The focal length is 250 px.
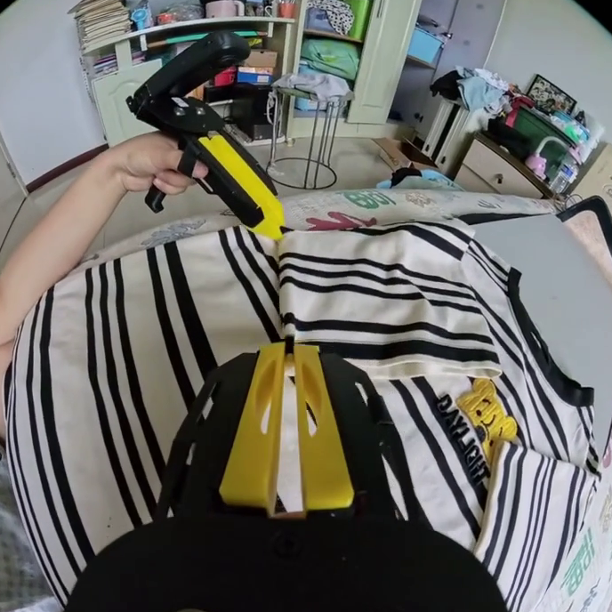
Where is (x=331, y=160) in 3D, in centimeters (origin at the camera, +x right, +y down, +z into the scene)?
(17.6, -98.7, 157.0)

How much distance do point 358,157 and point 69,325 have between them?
1943mm

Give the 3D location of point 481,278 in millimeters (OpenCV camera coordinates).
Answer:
(230, -44, 287)

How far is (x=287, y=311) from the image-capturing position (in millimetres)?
195

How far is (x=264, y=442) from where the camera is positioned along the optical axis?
0.07 meters

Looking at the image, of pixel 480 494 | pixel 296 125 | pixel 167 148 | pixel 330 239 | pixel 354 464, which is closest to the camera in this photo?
pixel 354 464

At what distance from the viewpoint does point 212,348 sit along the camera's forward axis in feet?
0.59

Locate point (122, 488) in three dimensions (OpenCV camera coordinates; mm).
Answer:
(-123, 115, 107)

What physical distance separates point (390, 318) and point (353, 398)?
14.4 centimetres

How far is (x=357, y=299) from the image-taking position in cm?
22.0

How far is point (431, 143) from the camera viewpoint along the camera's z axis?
1483 mm

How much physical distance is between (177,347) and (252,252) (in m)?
0.12

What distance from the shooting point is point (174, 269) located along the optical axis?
0.719 feet

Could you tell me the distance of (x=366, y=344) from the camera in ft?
0.64

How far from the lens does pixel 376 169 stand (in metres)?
1.59

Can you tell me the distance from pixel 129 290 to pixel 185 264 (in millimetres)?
59

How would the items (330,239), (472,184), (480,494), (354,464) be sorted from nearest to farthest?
(354,464), (480,494), (330,239), (472,184)

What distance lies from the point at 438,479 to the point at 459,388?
0.272ft

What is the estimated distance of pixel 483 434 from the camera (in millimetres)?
165

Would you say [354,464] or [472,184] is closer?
[354,464]

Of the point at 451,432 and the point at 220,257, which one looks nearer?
the point at 451,432

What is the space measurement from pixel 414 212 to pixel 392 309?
24.8 cm

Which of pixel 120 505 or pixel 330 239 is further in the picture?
pixel 330 239
